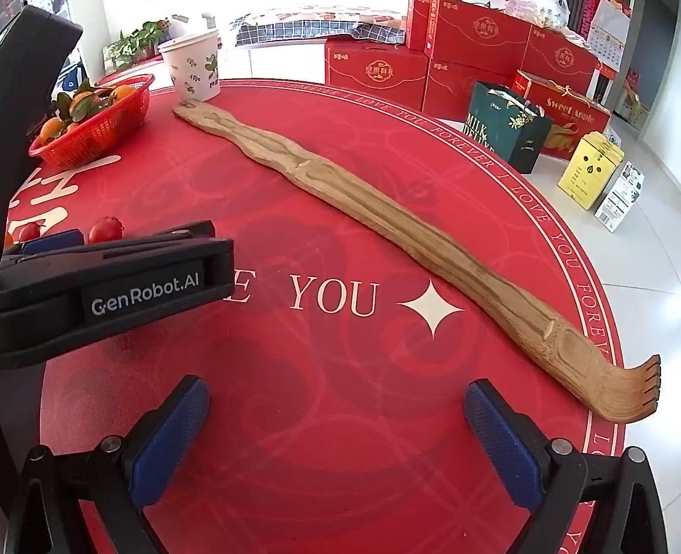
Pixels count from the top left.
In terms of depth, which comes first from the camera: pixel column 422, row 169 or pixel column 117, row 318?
pixel column 117, row 318
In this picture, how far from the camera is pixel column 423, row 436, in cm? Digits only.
10.1
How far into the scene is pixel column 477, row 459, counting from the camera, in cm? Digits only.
9.4
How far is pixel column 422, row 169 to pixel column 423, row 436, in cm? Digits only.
16.8
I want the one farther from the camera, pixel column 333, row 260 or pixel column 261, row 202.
pixel column 261, row 202
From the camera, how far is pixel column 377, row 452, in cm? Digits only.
9.8
